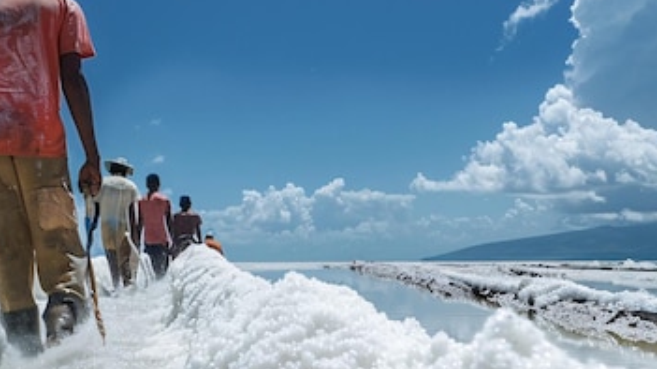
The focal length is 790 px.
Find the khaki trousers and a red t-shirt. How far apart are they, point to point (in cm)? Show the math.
Khaki trousers: at (29, 229), depth ≈ 334.9 cm
Red t-shirt: at (19, 66), depth ≈ 315.3 cm
Offset in the image plane ≈ 64.1 cm
Depth offset = 334.9 - 315.3 = 19.6 cm
Straight-line distance = √(offset in the image plane² + depth offset²) = √(64.1² + 19.6²) = 67.0 cm
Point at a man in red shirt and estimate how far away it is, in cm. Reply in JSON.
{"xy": [25, 133], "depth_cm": 316.9}
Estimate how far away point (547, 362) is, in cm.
112.1
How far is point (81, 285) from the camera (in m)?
3.38
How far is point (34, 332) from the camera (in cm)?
337.8
